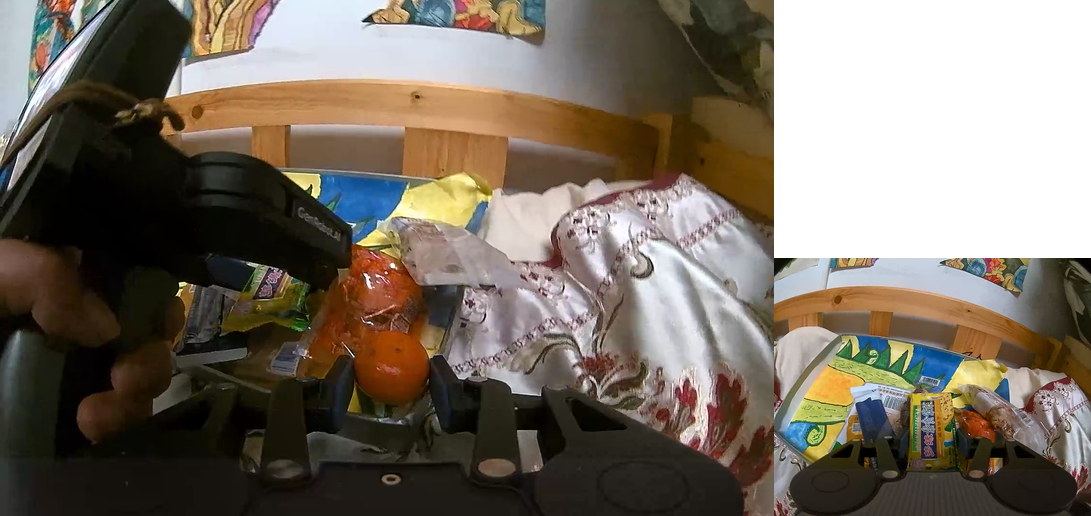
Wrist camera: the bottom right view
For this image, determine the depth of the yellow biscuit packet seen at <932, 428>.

The yellow biscuit packet seen at <932, 428> lies at roughly 146 millimeters from the camera.

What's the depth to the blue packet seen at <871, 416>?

Seen from the camera, the blue packet seen at <871, 416> lies at a depth of 169 millimeters.

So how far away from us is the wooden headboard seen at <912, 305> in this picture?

In this image, the depth of the wooden headboard seen at <912, 305> is roughly 253 millimeters.

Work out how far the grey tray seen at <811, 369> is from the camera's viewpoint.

The z-distance from the camera to the grey tray seen at <811, 369> is 205 millimeters.

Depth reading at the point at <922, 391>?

Relative to the camera, the point at <922, 391> sits at a depth of 229 millimeters.

